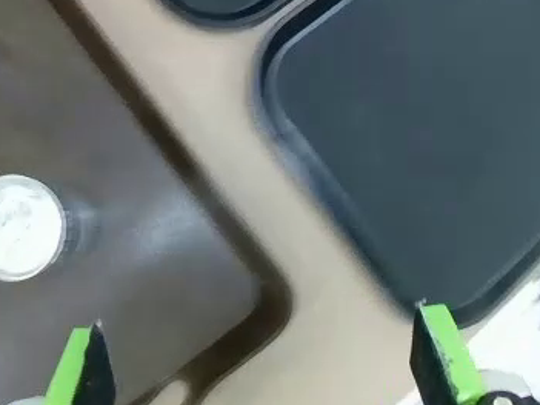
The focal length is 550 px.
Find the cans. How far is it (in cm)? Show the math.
Location: (17, 231)
Endpoints: (14, 174), (14, 281)
Size in the image = 281 - 174 = 107 px
True size: about 5.3 cm
Depth = focal length * true size / size in the image = 550 * 5.3 / 107 = 27.2 cm
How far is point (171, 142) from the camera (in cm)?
38.0
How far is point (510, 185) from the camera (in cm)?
40.1
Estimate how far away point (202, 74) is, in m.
0.39
